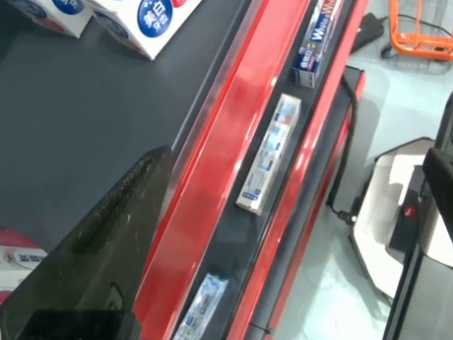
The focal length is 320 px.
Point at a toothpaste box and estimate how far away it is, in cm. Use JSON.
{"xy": [306, 66], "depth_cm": 61.3}
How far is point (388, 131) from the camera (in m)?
1.106
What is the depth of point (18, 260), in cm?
15.7
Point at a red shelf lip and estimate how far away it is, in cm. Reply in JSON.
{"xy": [188, 222], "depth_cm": 19.5}
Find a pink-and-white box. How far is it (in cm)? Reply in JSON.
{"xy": [0, 256], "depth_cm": 15.0}
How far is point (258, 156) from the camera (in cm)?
57.5
